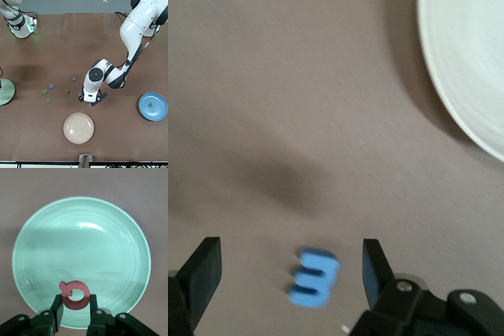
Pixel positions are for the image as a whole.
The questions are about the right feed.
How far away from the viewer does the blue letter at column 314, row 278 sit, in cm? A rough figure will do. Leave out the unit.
20
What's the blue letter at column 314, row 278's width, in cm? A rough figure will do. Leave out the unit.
3
